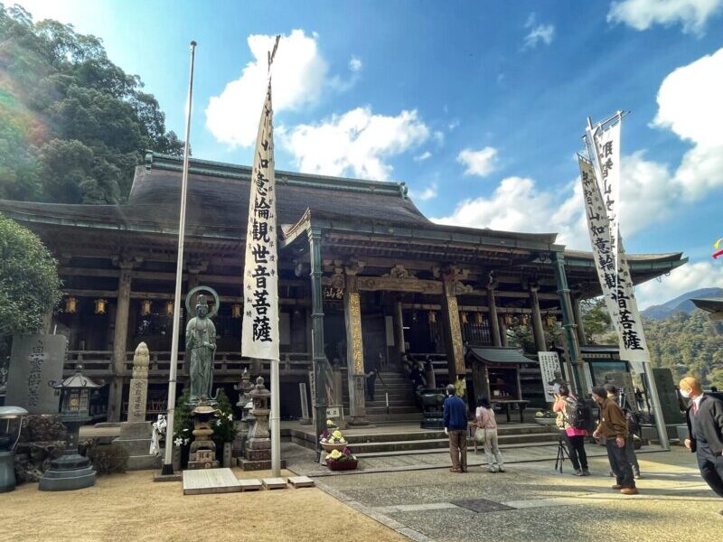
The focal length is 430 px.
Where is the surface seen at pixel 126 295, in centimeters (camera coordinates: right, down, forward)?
(-757, 80, 1395)

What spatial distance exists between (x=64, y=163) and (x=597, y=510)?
32714 millimetres

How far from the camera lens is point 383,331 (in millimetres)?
18250

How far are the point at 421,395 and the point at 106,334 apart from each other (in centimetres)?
1130

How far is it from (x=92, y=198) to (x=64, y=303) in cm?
1578

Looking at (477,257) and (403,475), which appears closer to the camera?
(403,475)

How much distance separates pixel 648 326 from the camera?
211 feet

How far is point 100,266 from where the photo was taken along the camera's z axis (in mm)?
14859

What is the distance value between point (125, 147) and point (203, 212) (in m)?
22.1

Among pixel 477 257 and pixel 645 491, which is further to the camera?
pixel 477 257

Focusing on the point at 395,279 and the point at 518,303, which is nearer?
the point at 395,279

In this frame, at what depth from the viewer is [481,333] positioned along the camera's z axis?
1994 cm

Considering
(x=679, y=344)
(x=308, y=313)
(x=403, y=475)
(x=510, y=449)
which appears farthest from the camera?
(x=679, y=344)

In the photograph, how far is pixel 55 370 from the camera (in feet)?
31.4

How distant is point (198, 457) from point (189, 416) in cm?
94

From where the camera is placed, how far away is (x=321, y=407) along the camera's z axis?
966 centimetres

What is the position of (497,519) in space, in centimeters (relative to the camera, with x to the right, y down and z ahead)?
(159, 291, 505)

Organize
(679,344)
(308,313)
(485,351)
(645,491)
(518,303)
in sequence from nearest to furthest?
(645,491)
(485,351)
(308,313)
(518,303)
(679,344)

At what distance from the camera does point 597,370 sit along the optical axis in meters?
14.3

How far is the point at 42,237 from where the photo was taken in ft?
43.3

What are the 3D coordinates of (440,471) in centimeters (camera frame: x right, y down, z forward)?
(152, 386, 834)

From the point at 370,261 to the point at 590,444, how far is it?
8.47 meters

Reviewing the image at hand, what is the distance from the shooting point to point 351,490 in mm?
6715
